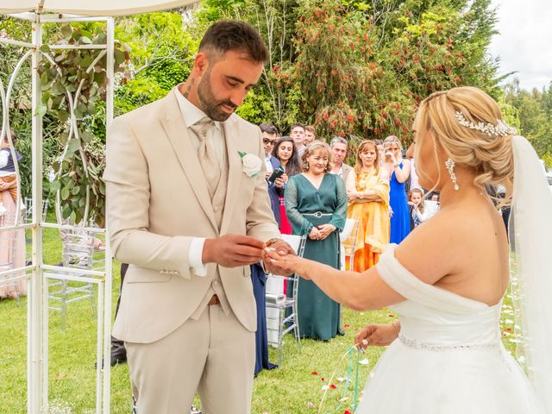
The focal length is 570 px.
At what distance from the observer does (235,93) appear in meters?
2.28

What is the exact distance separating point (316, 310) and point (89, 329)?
268 cm

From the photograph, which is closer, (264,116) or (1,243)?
(1,243)

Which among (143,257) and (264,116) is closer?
(143,257)

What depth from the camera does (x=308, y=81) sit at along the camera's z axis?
17.4 m

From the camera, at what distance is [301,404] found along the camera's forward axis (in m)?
4.65

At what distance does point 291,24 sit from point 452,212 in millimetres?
16863

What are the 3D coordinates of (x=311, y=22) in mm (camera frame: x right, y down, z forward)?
(1034, -5320, 16484)

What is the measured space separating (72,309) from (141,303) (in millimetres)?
5868

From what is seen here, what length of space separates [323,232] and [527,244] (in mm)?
4069

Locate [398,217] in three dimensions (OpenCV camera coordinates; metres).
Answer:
(1.96, 0.17, 9.14)

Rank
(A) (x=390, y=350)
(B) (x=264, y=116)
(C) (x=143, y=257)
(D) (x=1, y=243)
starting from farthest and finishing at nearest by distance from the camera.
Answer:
1. (B) (x=264, y=116)
2. (D) (x=1, y=243)
3. (A) (x=390, y=350)
4. (C) (x=143, y=257)

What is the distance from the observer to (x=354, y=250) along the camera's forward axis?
25.8 feet

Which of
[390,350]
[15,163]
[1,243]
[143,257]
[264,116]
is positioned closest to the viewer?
[143,257]

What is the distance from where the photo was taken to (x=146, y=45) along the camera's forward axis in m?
12.2

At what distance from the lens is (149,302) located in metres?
2.22

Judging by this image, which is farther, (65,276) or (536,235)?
(65,276)

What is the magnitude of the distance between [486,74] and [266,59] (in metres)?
21.9

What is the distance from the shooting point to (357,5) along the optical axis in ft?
61.9

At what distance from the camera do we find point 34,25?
3.35m

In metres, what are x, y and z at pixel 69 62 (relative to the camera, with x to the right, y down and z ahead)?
(-1.19, -0.83, 3.28)

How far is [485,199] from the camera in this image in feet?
7.36

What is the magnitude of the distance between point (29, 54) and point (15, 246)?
469 centimetres
